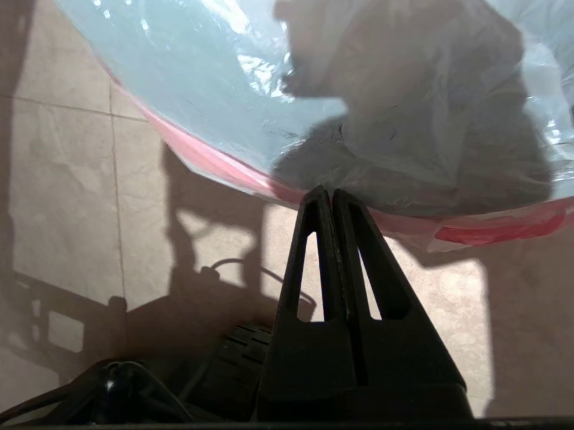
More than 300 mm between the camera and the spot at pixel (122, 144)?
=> Yes
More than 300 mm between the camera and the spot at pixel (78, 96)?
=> Yes
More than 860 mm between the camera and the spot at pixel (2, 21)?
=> No
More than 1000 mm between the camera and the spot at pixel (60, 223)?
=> No
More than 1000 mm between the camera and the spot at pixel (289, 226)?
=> No
